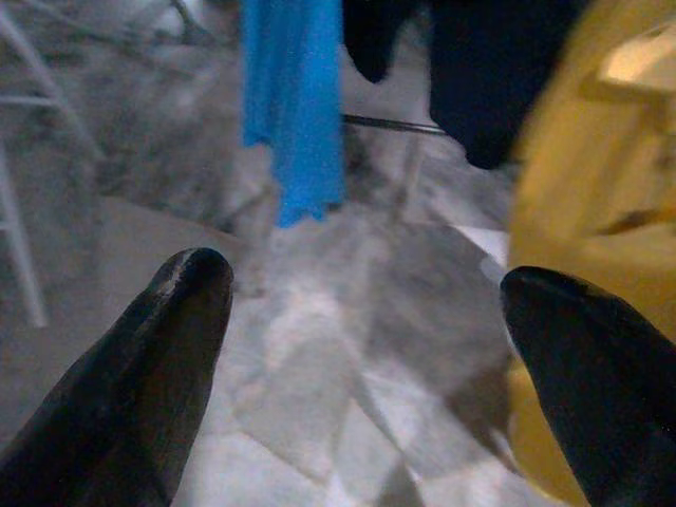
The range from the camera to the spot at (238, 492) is 65.2 centimeters.
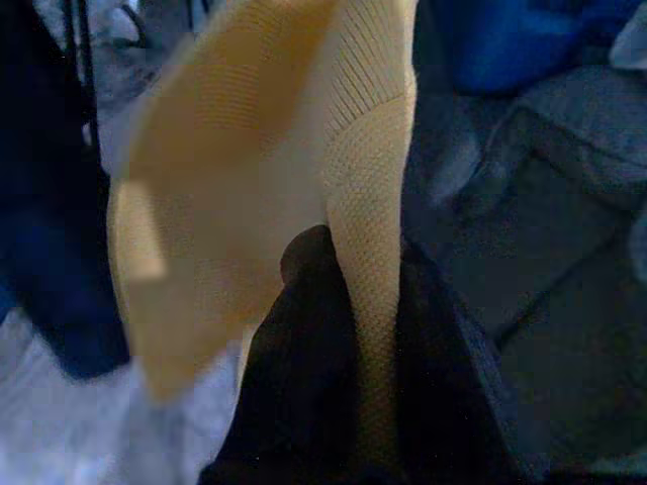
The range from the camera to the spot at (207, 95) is 9.8 centimeters.
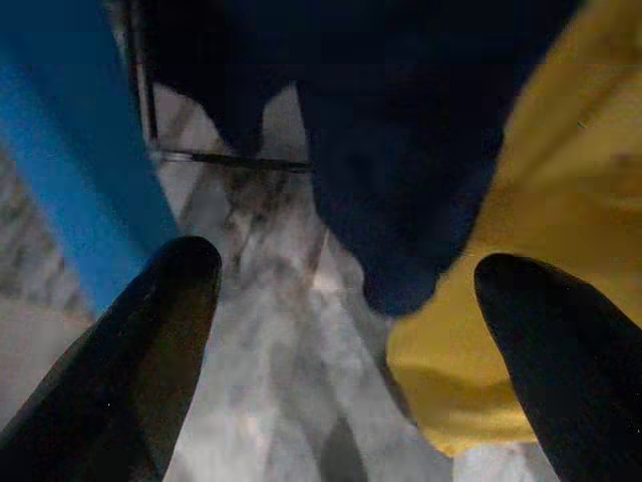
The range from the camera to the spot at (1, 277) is 67.7 centimeters.
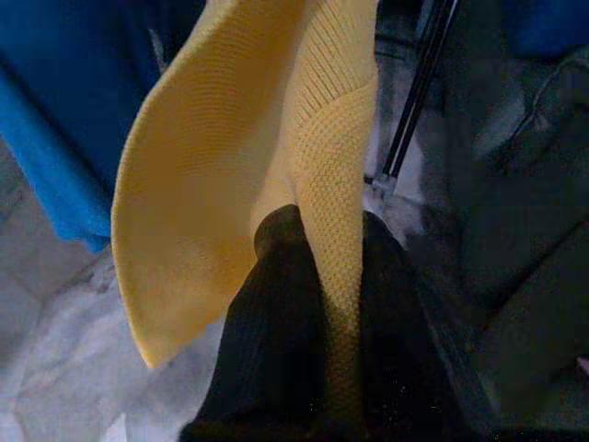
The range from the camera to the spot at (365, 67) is 6.3 centimeters.
